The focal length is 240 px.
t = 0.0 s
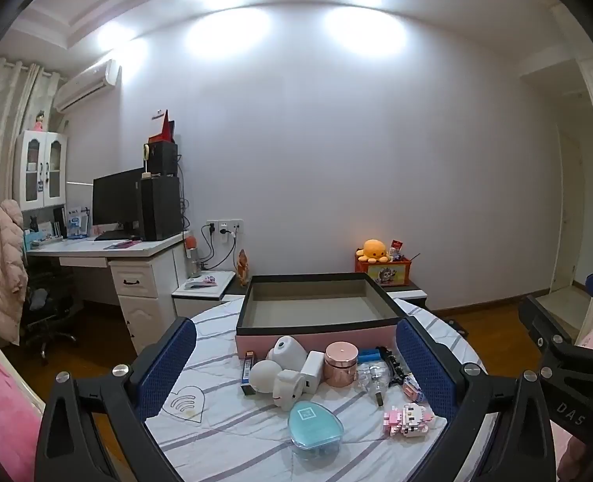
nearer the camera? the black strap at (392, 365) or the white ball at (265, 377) the white ball
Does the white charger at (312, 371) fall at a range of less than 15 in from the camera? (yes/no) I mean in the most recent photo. yes
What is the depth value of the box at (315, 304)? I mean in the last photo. 20.9 in
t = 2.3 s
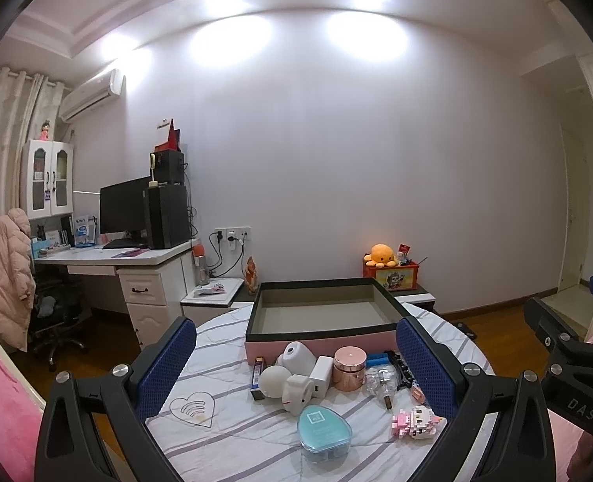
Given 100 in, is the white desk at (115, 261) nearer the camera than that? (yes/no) yes
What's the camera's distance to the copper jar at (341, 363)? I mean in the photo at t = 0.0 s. 10.9 in
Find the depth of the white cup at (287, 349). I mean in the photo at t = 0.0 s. 12.0 in
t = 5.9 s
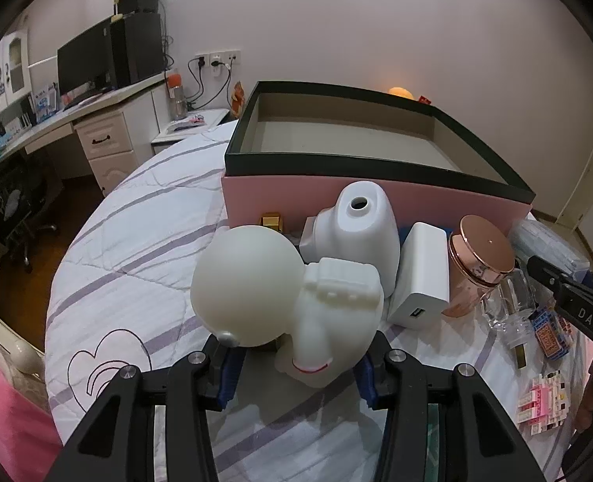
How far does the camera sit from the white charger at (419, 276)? 4.2 in
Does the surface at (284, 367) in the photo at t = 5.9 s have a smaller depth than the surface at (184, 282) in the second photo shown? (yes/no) yes
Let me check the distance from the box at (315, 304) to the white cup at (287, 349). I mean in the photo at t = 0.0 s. 9.1 in
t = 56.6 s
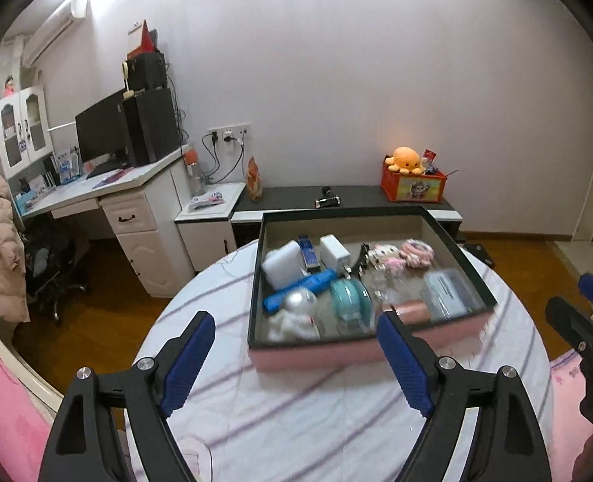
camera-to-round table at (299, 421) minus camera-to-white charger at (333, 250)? -5.5 in
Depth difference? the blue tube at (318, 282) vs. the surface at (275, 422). 5.1 in
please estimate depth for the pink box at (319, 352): 7.9 in
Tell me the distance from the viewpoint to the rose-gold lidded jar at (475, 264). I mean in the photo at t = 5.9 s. 4.0 in
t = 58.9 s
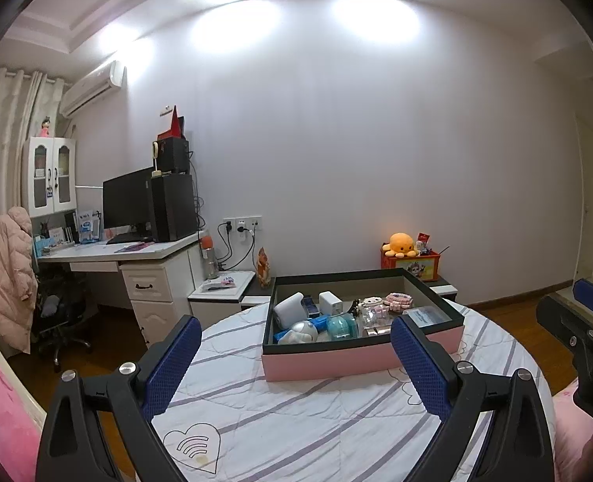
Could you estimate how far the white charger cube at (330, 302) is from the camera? 15.5 in
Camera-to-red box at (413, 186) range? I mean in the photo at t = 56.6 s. 44.3 in
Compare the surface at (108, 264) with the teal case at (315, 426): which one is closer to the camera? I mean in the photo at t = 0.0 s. the teal case at (315, 426)
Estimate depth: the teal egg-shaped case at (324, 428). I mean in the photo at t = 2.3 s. 7.6 in
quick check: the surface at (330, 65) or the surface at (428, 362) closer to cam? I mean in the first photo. the surface at (428, 362)
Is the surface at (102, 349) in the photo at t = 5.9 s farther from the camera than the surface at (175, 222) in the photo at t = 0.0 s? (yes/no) no
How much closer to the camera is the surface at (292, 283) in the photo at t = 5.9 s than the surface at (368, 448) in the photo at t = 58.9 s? 3.1 in
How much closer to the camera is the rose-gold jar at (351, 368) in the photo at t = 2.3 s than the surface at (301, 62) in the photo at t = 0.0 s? 41.2 in
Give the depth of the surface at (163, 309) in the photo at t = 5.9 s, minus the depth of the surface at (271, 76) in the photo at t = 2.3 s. -49.5 in
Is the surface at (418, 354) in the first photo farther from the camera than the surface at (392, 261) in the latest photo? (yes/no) no
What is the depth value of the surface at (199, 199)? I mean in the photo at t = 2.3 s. 59.8 in
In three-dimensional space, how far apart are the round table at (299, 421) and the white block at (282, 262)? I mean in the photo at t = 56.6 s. 7.4 in
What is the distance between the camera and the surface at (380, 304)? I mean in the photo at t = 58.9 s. 15.4 in
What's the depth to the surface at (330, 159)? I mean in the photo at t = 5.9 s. 5.2 in
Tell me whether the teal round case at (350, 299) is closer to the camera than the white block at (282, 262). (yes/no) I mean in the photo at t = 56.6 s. yes
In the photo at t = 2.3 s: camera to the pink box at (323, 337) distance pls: 13.6 in
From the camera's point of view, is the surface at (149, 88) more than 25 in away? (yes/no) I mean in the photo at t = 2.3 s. yes
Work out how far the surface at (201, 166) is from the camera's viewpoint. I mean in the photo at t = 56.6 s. 51.8 in
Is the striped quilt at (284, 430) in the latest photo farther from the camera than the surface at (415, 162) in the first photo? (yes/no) no
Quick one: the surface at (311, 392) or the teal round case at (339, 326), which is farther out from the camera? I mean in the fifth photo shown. the teal round case at (339, 326)
